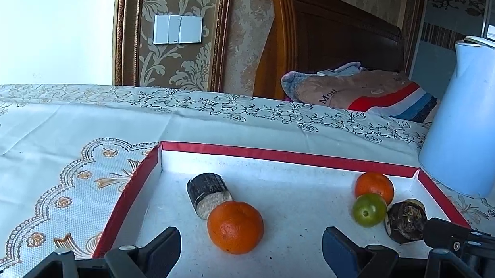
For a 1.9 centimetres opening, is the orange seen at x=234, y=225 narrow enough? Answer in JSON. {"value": false}
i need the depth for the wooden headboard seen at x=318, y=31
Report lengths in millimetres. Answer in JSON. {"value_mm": 1281}
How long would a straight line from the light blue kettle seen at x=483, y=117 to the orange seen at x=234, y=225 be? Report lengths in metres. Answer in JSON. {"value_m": 0.386}
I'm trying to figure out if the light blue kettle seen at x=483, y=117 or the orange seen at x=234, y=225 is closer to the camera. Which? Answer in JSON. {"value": "orange"}
